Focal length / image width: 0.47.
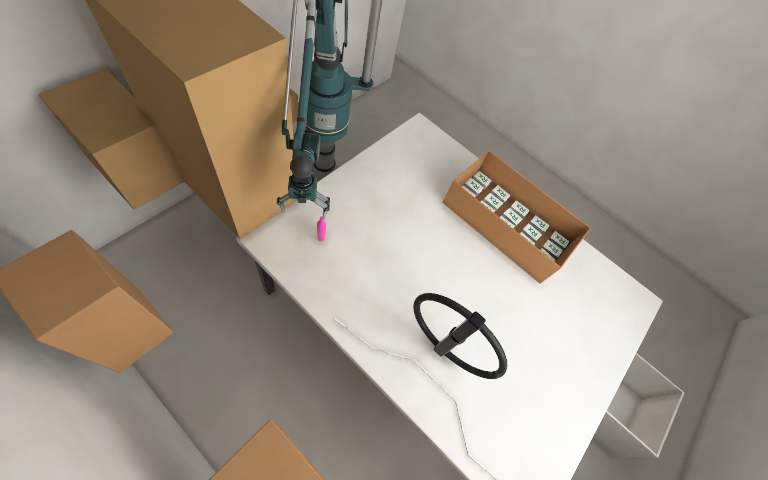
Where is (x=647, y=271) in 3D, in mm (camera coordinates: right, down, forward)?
(2234, 267, 3182)

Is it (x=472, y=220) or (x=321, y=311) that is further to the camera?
(x=472, y=220)

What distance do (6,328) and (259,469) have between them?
0.927 meters

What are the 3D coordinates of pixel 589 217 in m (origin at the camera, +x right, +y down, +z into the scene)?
(1.846, -0.202, 3.372)

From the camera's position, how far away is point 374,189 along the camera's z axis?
2219mm

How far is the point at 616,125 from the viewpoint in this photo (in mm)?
2943

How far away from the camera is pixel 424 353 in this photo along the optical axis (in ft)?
5.893

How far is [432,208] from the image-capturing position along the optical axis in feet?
7.282

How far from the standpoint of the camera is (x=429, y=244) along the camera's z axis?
2096 millimetres

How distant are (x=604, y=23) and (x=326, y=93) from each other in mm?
2048

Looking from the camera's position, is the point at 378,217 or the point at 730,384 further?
the point at 730,384

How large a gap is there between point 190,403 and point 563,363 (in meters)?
2.076

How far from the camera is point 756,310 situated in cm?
304.9

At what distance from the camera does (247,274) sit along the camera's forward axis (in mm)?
2613

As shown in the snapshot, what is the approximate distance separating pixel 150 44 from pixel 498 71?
2.947 m

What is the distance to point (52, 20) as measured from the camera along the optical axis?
155.0 cm

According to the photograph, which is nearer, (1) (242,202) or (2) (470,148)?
(1) (242,202)

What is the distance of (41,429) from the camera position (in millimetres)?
956

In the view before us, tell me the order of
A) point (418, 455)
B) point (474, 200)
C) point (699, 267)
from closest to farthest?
point (474, 200) → point (418, 455) → point (699, 267)

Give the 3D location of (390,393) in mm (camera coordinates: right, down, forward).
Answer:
(29, 689, 1685)

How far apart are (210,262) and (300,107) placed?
65.26 inches

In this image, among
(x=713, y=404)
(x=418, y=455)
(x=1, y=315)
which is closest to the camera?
(x=1, y=315)

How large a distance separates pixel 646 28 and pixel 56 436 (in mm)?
3531
